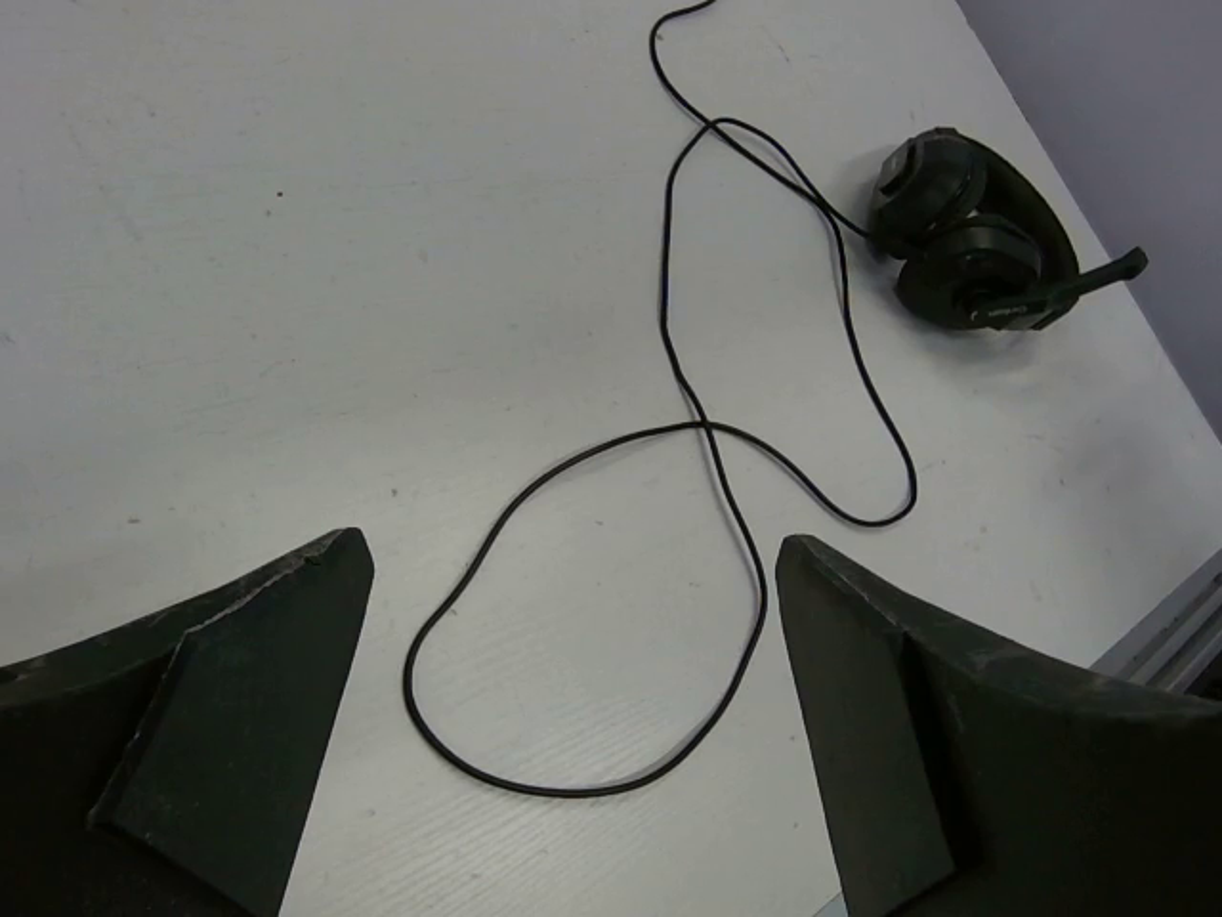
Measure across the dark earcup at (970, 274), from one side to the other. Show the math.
Real size ≈ 5.5 cm
Opposite edges: (935, 233), (990, 297)
Size in the image = √((990 − 935)² + (297 − 233)²) = 84 px
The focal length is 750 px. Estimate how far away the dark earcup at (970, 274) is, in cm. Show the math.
Depth = focal length × real size / size in the image = 750 × 5.5 / 84 = 49.1 cm
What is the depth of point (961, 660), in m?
0.082
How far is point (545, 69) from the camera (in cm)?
43.2
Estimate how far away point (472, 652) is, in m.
0.307
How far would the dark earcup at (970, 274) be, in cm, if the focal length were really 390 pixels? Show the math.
Depth = focal length × real size / size in the image = 390 × 5.5 / 84 = 25.5 cm
